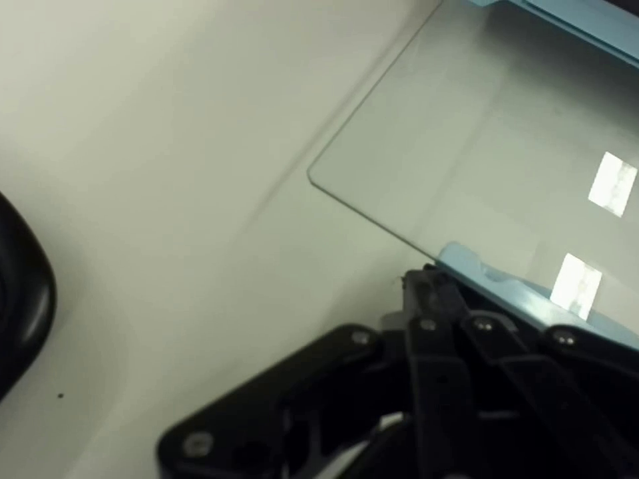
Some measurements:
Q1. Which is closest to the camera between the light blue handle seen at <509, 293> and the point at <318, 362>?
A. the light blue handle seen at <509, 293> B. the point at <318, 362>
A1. B

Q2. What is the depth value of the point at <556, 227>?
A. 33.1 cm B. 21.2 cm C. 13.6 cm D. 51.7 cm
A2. B

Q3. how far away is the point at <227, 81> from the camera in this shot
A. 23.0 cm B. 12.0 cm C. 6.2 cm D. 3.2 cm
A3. A

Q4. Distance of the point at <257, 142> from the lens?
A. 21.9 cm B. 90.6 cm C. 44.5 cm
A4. A

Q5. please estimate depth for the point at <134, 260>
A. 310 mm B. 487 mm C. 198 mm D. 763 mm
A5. C

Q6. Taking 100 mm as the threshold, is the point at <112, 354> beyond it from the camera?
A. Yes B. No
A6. A

